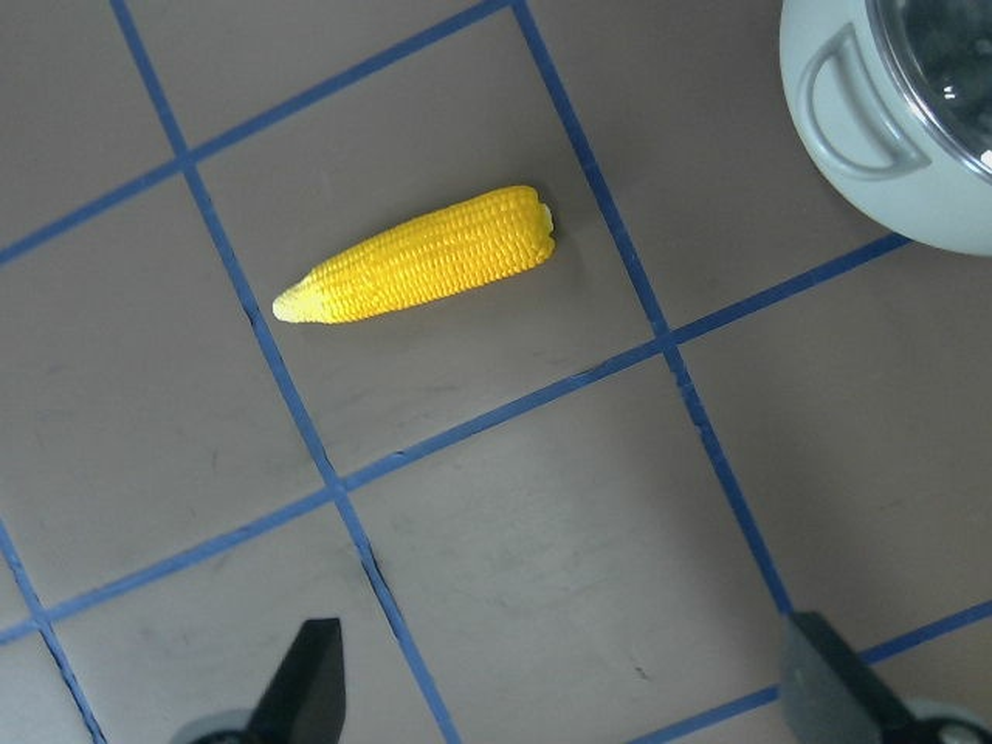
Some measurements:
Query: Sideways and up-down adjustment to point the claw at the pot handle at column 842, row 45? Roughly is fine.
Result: Needs 6 inches right and 7 inches up to point at the pot handle at column 842, row 45.
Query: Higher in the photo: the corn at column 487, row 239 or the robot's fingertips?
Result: The corn at column 487, row 239 is higher in the photo.
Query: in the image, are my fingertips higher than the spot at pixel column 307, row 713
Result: Yes.
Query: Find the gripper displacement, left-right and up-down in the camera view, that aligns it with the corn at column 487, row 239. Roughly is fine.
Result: Approximately 1 inch left and 4 inches up.
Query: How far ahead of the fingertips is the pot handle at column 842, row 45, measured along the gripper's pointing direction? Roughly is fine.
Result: 7 inches along the approach axis.
